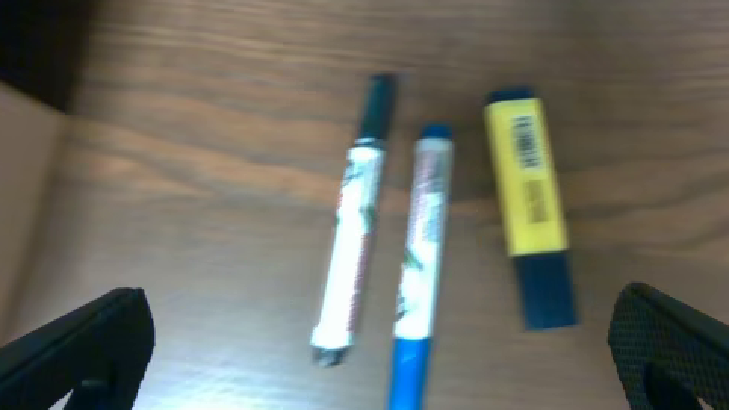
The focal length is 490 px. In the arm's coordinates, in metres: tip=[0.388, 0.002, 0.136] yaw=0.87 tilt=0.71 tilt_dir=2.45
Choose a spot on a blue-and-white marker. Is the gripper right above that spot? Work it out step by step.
Blue-and-white marker: at (434, 145)
Where the gripper would land: (378, 301)
Error right in the picture ≈ 0.027 m
Error up in the picture ≈ 0.074 m
Picture right, in the arm's axes = (cos(yaw), sin(yaw)) = (cos(0.87), sin(0.87)) = (0.645, 0.764)
Picture up, in the arm's axes = (-sin(yaw), cos(yaw)) = (-0.764, 0.645)
Move = error right · picture right + error up · picture up = 0.027 · (0.645, 0.764) + 0.074 · (-0.764, 0.645) = (-0.039, 0.068) m
Goal = tip + move = (0.388, 0.002) + (-0.039, 0.068) = (0.349, 0.070) m
Distance to move = √((-0.039)² + 0.068²) = 0.078 m
Lined up (within 0.02 m)? 0.078 ≥ 0.02, so no
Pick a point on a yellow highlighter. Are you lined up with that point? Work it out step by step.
Yellow highlighter: at (536, 233)
Where the gripper would land: (378, 301)
Error right in the picture ≈ 0.073 m
Error up in the picture ≈ 0.031 m
Picture right, in the arm's axes = (cos(yaw), sin(yaw)) = (cos(0.87), sin(0.87)) = (0.645, 0.764)
Picture up, in the arm's axes = (-sin(yaw), cos(yaw)) = (-0.764, 0.645)
Move = error right · picture right + error up · picture up = 0.073 · (0.645, 0.764) + 0.031 · (-0.764, 0.645) = (0.023, 0.076) m
Goal = tip + move = (0.388, 0.002) + (0.023, 0.076) = (0.411, 0.078) m
Distance to move = √(0.023² + 0.076²) = 0.079 m
Lined up (within 0.02 m)? 0.079 ≥ 0.02, so no
